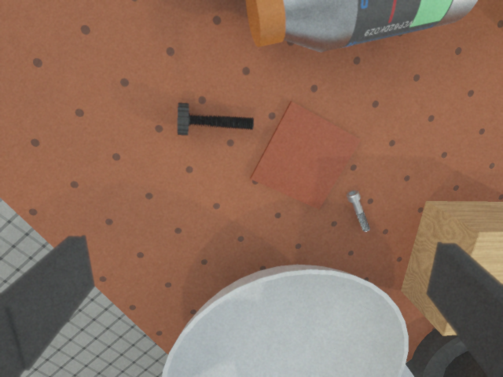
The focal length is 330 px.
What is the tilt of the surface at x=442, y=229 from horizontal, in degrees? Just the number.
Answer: 90
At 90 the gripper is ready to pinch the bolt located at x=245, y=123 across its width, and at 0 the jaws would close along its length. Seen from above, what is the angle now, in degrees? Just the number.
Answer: 5
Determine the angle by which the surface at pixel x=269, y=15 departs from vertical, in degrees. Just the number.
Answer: 80
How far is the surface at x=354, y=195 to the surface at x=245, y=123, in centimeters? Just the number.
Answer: 10
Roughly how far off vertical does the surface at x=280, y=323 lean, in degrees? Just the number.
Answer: 90
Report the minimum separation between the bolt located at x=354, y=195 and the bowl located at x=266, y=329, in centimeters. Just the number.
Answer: 4
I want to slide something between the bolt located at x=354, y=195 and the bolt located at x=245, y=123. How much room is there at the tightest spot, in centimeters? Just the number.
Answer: 9
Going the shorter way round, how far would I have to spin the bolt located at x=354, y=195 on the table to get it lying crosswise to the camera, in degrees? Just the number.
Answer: 64
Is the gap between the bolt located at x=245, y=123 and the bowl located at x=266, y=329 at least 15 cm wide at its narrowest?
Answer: no
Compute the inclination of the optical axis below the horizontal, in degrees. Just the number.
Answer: 67
